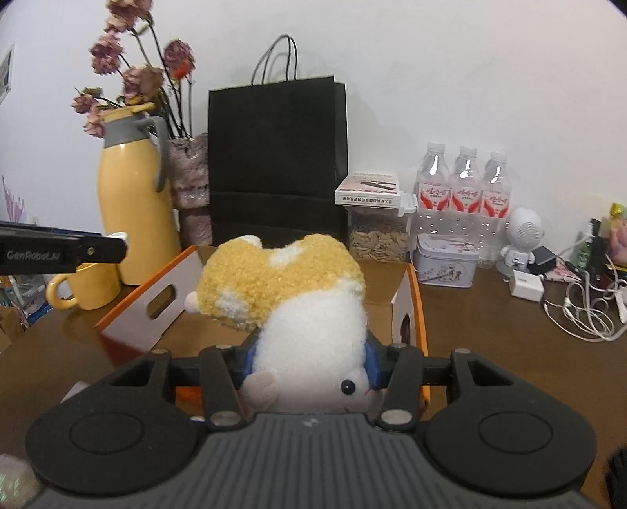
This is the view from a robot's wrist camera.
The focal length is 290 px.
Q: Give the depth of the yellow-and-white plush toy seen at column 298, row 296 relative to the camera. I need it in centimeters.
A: around 11 centimeters
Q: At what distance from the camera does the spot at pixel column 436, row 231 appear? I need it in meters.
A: around 0.50 meters
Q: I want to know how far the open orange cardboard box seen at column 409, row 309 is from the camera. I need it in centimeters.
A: around 31 centimeters
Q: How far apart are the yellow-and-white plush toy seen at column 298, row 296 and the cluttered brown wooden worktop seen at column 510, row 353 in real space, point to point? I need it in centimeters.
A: around 34 centimeters
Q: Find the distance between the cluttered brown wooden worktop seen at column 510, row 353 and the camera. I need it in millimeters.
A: around 307 millimeters
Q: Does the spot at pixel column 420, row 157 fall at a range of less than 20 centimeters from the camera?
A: no
